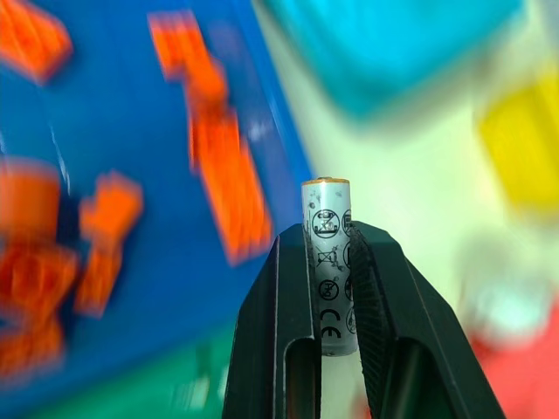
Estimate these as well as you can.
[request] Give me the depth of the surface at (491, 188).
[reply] 30.0 centimeters
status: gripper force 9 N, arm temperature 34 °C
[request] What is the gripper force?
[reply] The gripper force is 9 N.
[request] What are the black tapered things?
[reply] Gripper fingers
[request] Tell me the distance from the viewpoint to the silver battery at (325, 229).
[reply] 9.0 centimeters
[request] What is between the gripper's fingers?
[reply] It is a small cylindrical battery.
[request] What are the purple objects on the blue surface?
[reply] They're orange, not purple.
